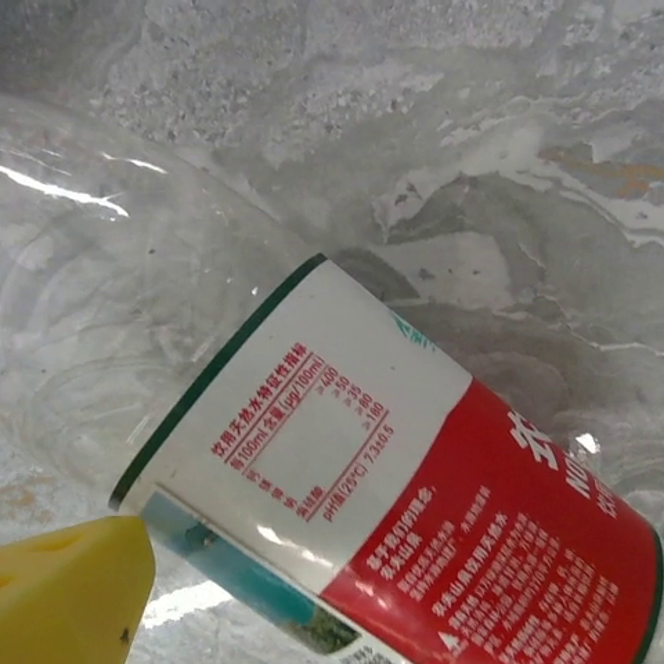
<question>First claim: the label seen at (334, 471) is nearer the camera than the labelled bottle seen at (180, 358). Second claim: the labelled bottle seen at (180, 358) is nearer the camera than the label seen at (334, 471). Which is true, the second claim or the first claim?</question>
<answer>The first claim.</answer>
<question>With a depth crop keeping only points farther than some threshold, which of the labelled bottle seen at (180, 358) or the label seen at (334, 471) could be kept while the other is removed?</question>
<answer>The labelled bottle.</answer>
<question>Trimming the picture from its right side, which would disappear sooner: the labelled bottle seen at (180, 358) or the label seen at (334, 471)?</question>
<answer>The label.</answer>
<question>In a left-right flipped copy of this picture, which side would the labelled bottle seen at (180, 358) be on relative to the label seen at (334, 471), right or left?</question>
<answer>Right.</answer>
